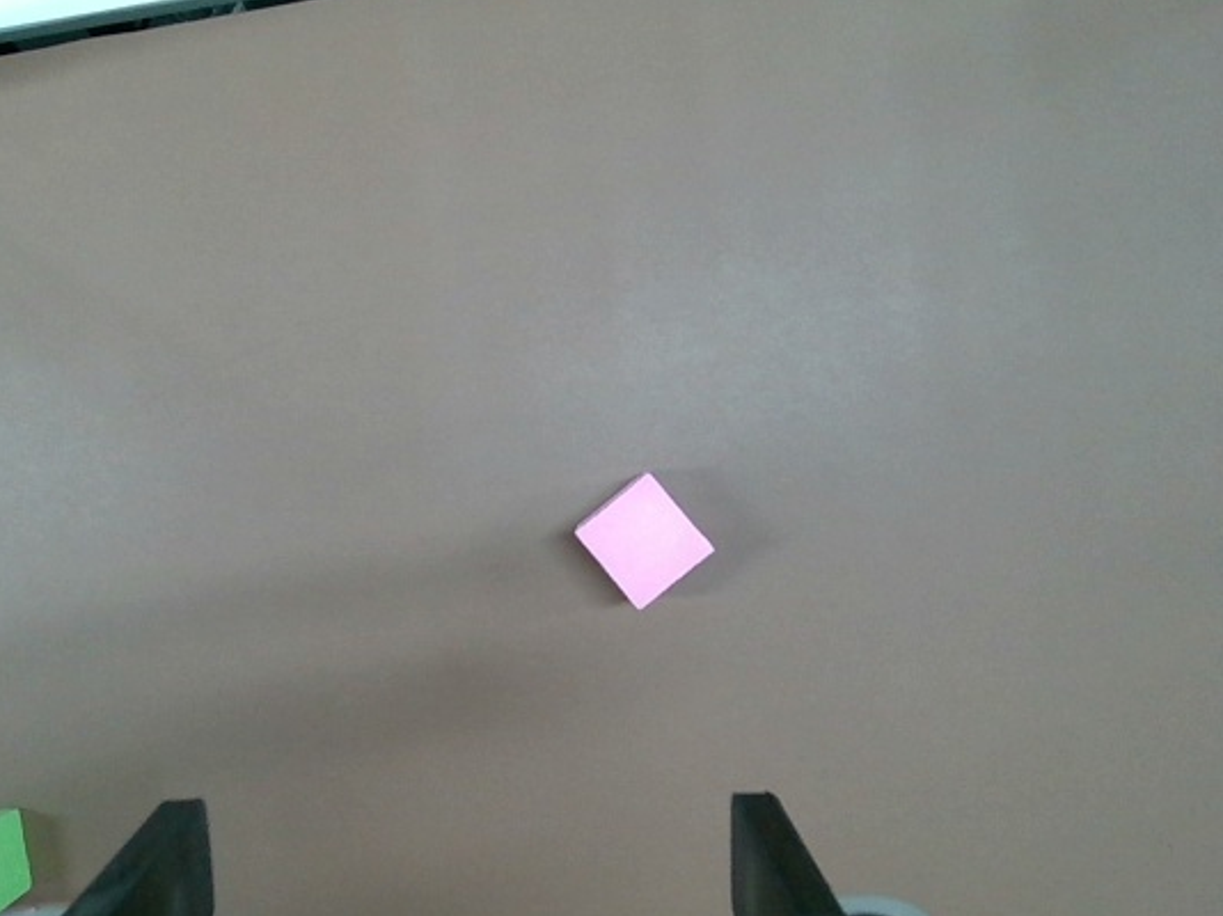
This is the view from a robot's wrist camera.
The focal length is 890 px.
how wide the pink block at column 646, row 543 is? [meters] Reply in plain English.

That'd be about 0.057 meters.

